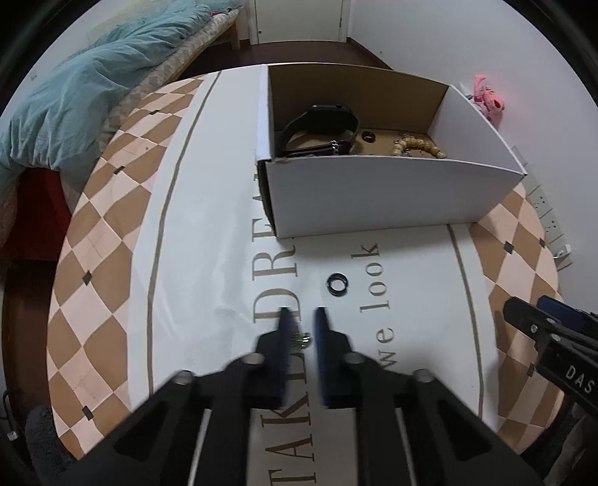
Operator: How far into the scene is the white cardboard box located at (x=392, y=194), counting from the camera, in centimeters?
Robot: 11.4 cm
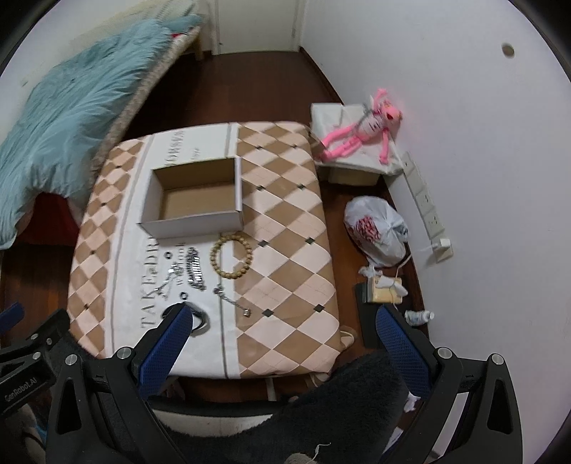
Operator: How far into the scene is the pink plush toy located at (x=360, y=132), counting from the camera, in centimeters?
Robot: 82.6 cm
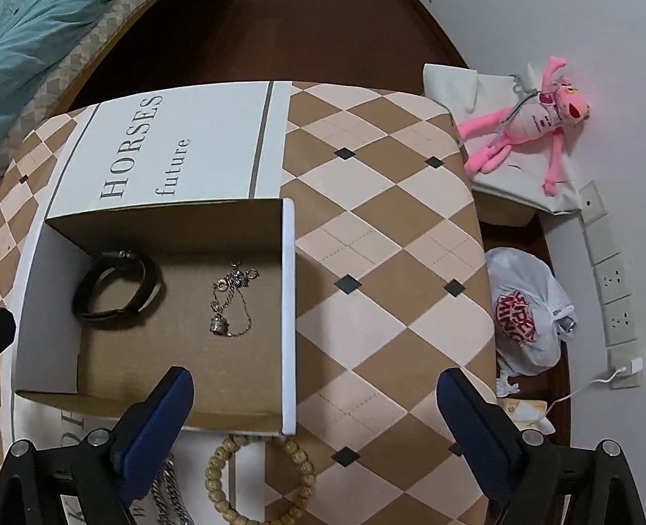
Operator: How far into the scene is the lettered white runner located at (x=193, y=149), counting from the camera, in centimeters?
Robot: 26.4 cm
